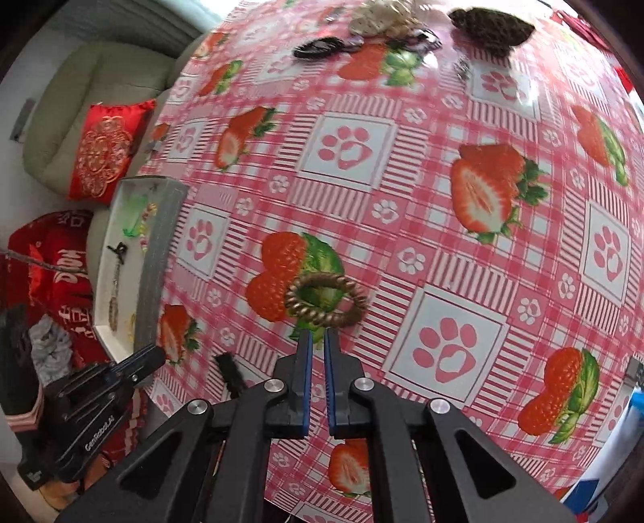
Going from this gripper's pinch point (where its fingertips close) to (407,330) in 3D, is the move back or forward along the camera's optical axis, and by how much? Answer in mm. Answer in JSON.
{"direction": "forward", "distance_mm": 31}

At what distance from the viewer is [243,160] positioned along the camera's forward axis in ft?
0.763

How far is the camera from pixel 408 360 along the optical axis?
158 mm

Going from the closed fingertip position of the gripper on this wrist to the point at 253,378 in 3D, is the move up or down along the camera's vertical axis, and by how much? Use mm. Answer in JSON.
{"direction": "down", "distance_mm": 60}

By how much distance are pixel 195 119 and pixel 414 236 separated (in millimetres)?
350

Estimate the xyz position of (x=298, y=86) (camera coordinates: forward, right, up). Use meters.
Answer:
(0.215, -0.019, 0.207)

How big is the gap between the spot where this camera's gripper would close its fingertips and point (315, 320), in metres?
0.044

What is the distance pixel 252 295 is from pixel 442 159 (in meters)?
0.195

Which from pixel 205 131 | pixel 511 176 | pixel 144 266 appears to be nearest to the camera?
pixel 511 176

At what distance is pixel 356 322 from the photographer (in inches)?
6.88

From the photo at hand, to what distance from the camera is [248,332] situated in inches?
8.43

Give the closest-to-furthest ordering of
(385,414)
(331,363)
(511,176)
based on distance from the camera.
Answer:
(385,414)
(331,363)
(511,176)

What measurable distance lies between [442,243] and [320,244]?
9.2cm

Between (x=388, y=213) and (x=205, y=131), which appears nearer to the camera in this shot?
(x=388, y=213)

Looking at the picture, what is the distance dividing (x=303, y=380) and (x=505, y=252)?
6.12 inches

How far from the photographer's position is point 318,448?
0.587 ft

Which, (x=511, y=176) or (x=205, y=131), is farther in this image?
(x=205, y=131)

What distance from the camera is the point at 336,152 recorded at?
0.629ft

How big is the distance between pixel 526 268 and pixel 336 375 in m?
0.152

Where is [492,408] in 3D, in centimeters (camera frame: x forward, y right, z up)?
(12.7, 13.0, -9.9)

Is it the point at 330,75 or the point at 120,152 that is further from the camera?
the point at 120,152

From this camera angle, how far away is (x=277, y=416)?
0.066m

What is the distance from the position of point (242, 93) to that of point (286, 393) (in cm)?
33.8

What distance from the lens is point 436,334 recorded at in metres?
0.152

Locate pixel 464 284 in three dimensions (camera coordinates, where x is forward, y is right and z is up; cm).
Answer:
(14.6, 10.1, -0.7)

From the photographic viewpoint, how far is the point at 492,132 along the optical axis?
0.451 feet

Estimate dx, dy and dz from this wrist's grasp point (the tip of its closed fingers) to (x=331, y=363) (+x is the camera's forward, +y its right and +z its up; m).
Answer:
(-0.038, 0.005, 0.002)
